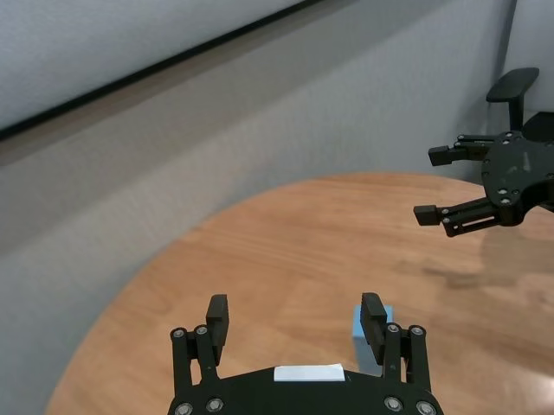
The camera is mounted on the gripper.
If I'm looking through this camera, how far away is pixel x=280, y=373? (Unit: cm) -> approx. 11.0 cm
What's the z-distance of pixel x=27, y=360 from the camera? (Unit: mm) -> approx. 456 mm
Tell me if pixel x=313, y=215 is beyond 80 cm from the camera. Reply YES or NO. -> NO
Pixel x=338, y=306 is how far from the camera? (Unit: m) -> approx. 0.358 m
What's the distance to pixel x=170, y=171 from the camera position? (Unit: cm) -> approx. 51.1 cm
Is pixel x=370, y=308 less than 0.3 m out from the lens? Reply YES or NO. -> YES
